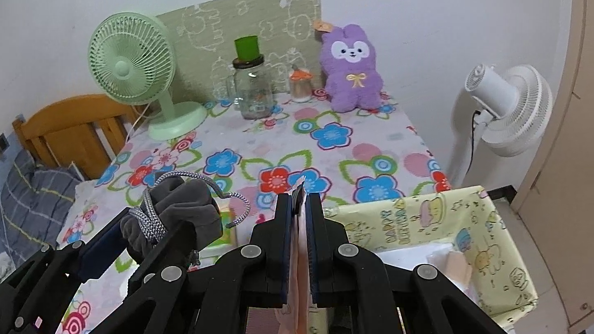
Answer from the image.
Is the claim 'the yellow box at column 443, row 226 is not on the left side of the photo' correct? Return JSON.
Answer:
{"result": "yes"}
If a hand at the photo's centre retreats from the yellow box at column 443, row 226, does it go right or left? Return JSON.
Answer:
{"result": "left"}
